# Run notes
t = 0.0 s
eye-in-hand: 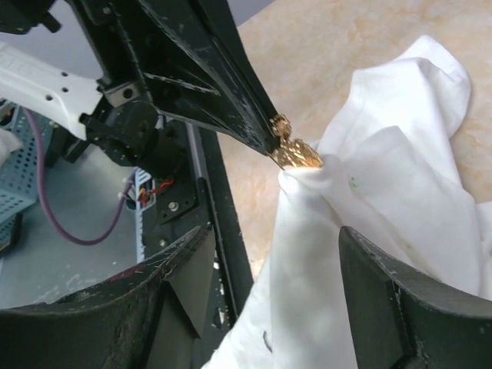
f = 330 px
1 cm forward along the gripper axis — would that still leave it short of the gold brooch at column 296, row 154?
Yes
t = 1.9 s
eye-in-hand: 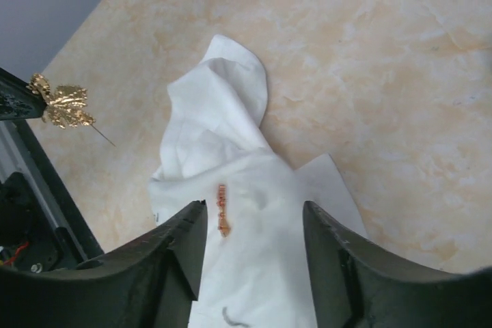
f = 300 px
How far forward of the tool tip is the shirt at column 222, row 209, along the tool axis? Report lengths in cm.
Around 6.2 cm to go.
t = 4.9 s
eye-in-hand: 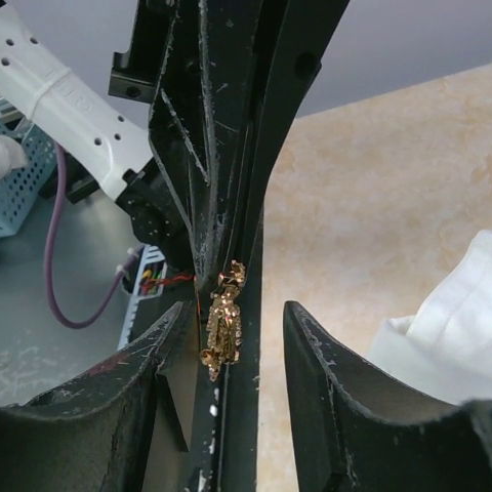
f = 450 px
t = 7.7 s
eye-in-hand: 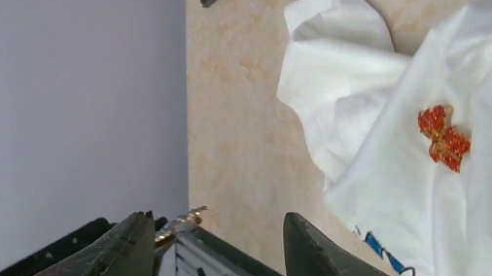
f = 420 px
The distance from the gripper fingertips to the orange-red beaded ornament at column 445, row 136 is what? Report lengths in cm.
I estimate 18.5 cm.
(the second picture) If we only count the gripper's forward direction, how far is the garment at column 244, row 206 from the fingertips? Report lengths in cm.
5.8 cm or so.
